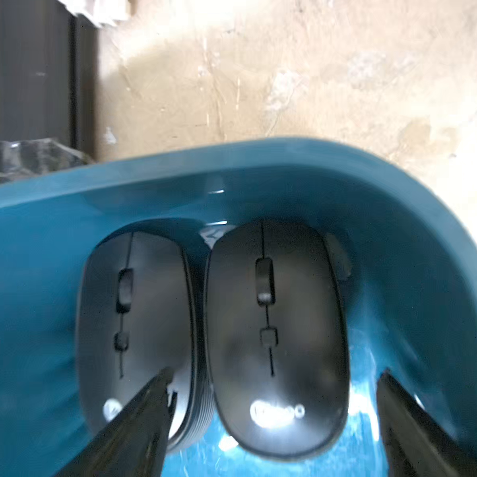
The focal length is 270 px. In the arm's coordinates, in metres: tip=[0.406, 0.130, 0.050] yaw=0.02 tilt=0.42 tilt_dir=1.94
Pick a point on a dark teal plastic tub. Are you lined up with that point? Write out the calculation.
Dark teal plastic tub: pixel (2, 426)
Going straight down, the gripper lands at: (272, 383)
Offset right in the image ~ -0.098 m
Offset up in the image ~ -0.015 m
Image right, in the arm's axes = (cos(yaw), sin(yaw)) = (cos(0.02), sin(0.02)) = (1.000, 0.020)
Image up, in the arm's axes = (-sin(yaw), cos(yaw)) = (-0.020, 1.000)
Move = offset right * image right + offset up * image up = -0.098 * (1.000, 0.020) + (-0.015) * (-0.020, 1.000) = (-0.098, -0.017) m
Goal = tip + move = (0.406, 0.130) + (-0.098, -0.017) = (0.308, 0.113) m
Distance to move = sqrt((-0.098)**2 + (-0.017)**2) = 0.099 m
Lined up (within 0.02 m)? 0.099 >= 0.02, so no
